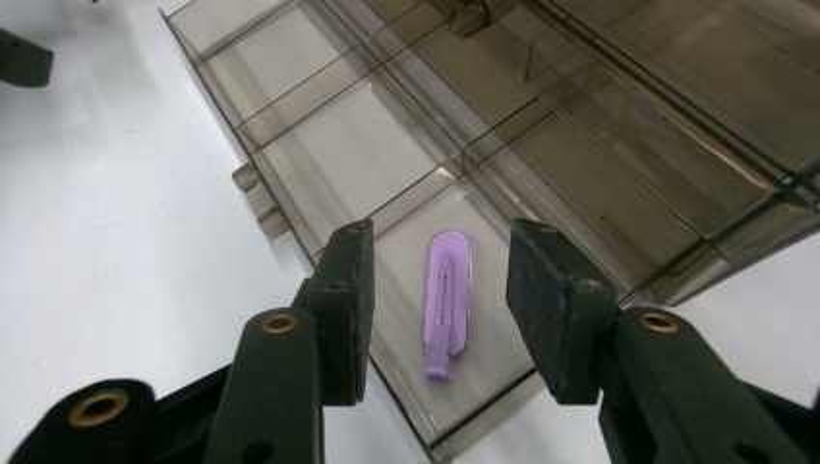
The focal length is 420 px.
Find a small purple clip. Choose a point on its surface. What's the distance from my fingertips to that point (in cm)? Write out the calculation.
Where the fingertips would meet: pixel (442, 256), depth ≈ 11.2 cm
Small purple clip: pixel (447, 269), depth ≈ 14.8 cm
Forward = object depth - fingertip depth = 14.8 - 11.2 = 3.6 cm
Right of the fingertips ≈ 0.5 cm
Down from the fingertips ≈ 0.7 cm
Total distance = sqrt(forward^2 + right^2 + down^2) = sqrt(3.6^2 + 0.5^2 + 0.7^2) = 3.7 cm
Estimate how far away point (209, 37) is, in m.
0.228
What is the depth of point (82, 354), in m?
0.167
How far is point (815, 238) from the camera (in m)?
0.140
